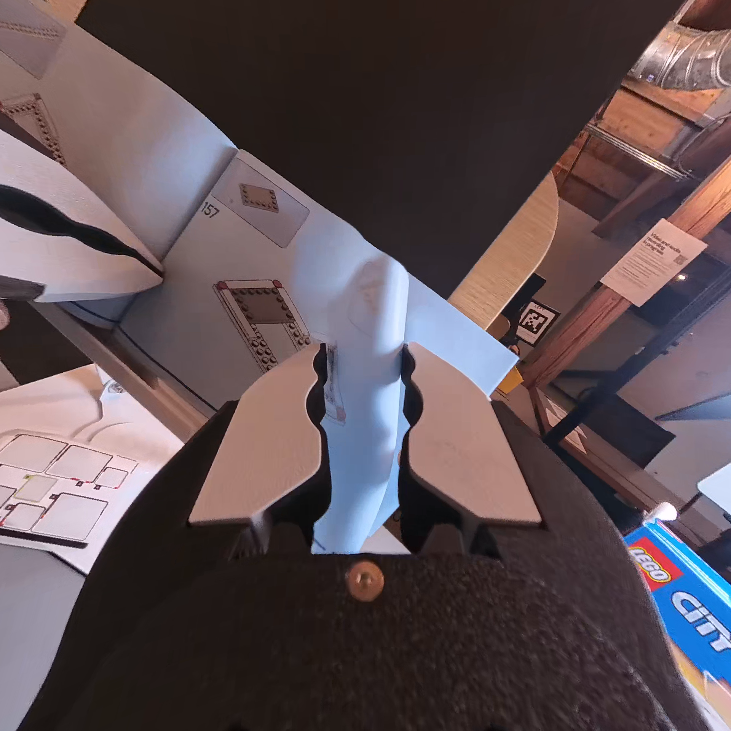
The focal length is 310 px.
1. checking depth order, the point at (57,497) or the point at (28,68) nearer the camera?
The point at (28,68) is closer.
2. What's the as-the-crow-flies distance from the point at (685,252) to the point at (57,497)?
About 267.2 centimetres.
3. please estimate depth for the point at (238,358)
The camera is 16.2 centimetres from the point at (238,358).
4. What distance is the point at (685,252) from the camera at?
Looks like 175.5 centimetres.
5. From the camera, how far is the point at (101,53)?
About 16.8 centimetres from the camera.
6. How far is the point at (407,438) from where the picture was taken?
Estimated at 8.0 centimetres.
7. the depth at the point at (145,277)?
I'd estimate 15.7 centimetres.
